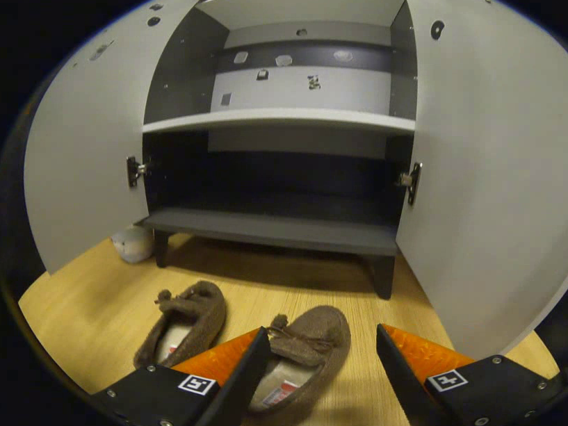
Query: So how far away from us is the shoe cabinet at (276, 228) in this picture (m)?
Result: Roughly 0.334 m.
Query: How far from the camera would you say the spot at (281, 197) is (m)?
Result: 0.491 m.
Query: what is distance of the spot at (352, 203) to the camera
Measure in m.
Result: Depth: 0.457 m.
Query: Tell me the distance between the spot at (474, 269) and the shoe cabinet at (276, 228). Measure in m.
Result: 0.267 m
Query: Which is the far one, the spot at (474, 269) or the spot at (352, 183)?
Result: It's the spot at (352, 183).
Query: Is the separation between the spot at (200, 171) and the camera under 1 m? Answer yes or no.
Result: Yes.
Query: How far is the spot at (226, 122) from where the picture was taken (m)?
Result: The depth is 0.318 m.
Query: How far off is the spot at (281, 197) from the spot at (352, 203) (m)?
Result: About 0.156 m.
